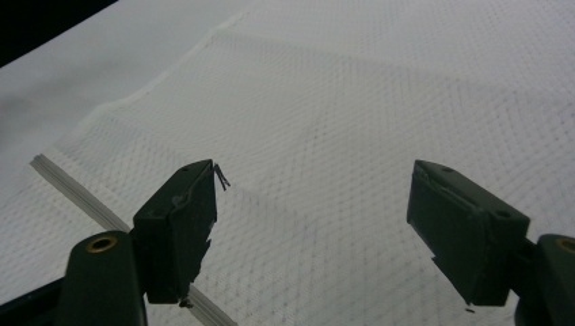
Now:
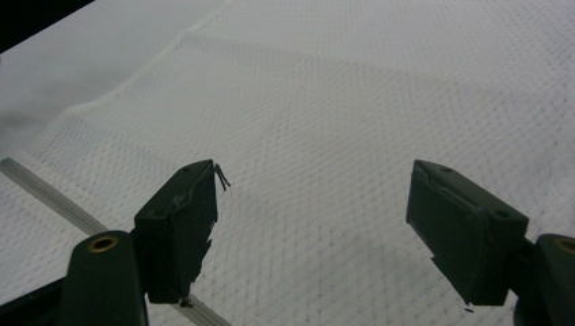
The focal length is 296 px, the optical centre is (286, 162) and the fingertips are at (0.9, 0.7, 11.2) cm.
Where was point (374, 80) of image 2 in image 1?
[420, 86]
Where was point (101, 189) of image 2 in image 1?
[130, 191]
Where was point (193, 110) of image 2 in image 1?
[224, 112]
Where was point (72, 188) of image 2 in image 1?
[102, 188]
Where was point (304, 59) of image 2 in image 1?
[342, 60]
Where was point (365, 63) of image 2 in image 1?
[409, 66]
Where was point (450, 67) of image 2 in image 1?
[506, 73]
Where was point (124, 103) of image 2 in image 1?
[154, 102]
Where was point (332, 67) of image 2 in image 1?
[373, 70]
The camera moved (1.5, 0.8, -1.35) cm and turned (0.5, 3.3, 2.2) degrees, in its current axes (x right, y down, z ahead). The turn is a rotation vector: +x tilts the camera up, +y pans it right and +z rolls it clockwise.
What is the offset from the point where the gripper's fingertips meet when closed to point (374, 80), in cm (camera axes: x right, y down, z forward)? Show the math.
Same point in image 1: (420, 86)
Lens distortion: small
Corrected for the turn = (420, 86) rotated by (-0.5, -3.3, -2.2) degrees = (397, 86)
Parallax in x = 397 − 374 = 23 px
Pixels from centre = 397 − 286 = 111 px
Depth = (focal length × move right − pixels from centre × move ahead) ÷ parallax = (296 × 1.5 − 111 × (-1.35)) ÷ 23 = (444 − (-149.85)) ÷ 23 = 593.85 ÷ 23 = 25.8 cm
Right of the camera = (x − centre x) × depth ÷ focal length = (374 − 286) × 25.8 ÷ 296 = 7.7 cm
Down from the camera = (y − centre y) × depth ÷ focal length = (80 − 162) × 25.8 ÷ 296 = -7.1 cm
From the fingertips = (right, down, depth) − fingertips = (7.7, -7.1, 25.8) − (0.9, 0.7, 11.2) = (6.8, -7.8, 14.6) cm
Between the fingers? no
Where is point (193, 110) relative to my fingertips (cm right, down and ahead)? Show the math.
Same point in image 1: (224, 112)
Lens distortion: small, but the point shifts too little to triangulate reliably
Estimated depth ≈ 27.4 cm
Right of the camera = (x − centre x) × depth ÷ focal length = (193 − 286) × 27.4 ÷ 296 = -8.6 cm
Down from the camera = (y − centre y) × depth ÷ focal length = (110 − 162) × 27.4 ÷ 296 = -4.8 cm
From the fingertips = (right, down, depth) − fingertips = (-8.6, -4.8, 27.4) − (0.9, 0.7, 11.2) = (-9.5, -5.5, 16.2) cm
Between the fingers? no
